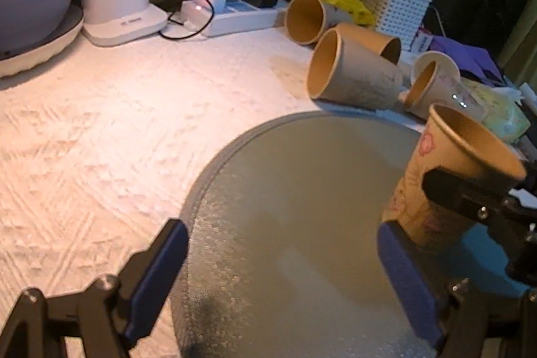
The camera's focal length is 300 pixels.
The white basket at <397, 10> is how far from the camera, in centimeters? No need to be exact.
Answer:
about 45 cm
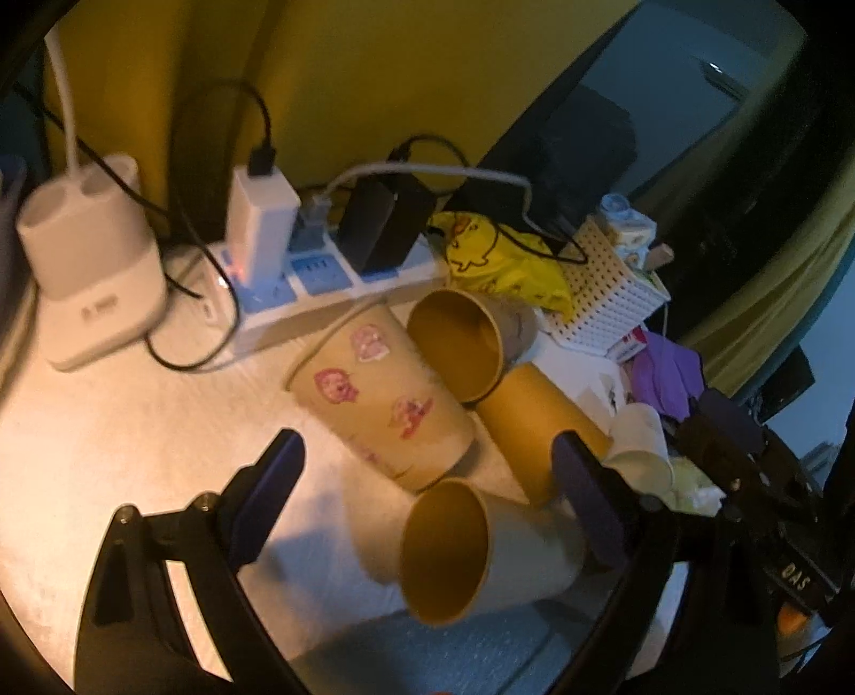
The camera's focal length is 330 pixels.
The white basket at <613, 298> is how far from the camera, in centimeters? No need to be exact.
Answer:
about 28 cm
